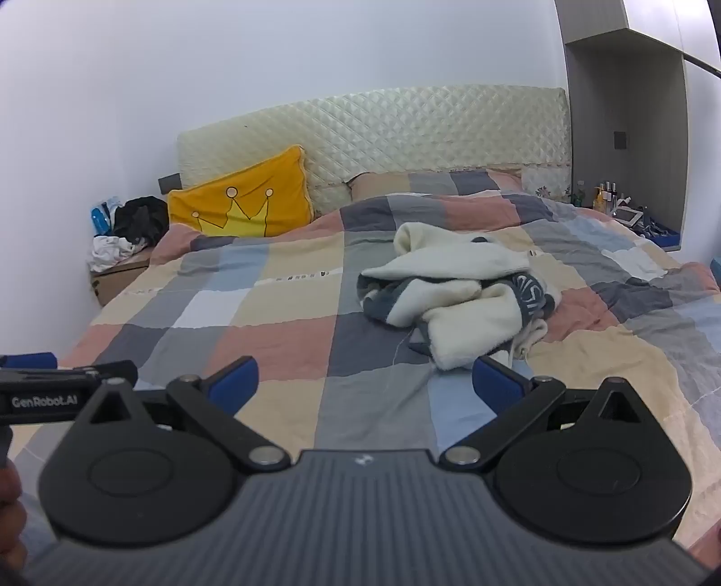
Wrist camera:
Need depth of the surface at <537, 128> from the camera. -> The surface at <537, 128> sits about 121.4 cm away.
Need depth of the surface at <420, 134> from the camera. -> The surface at <420, 134> sits about 125.5 cm away.
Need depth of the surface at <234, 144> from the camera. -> The surface at <234, 144> sits about 127.3 cm away.
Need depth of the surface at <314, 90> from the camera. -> The surface at <314, 90> sits about 127.3 cm away.
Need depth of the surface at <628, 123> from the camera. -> The surface at <628, 123> sits about 116.1 cm away.
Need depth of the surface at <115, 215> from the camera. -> The surface at <115, 215> sits about 127.8 cm away.
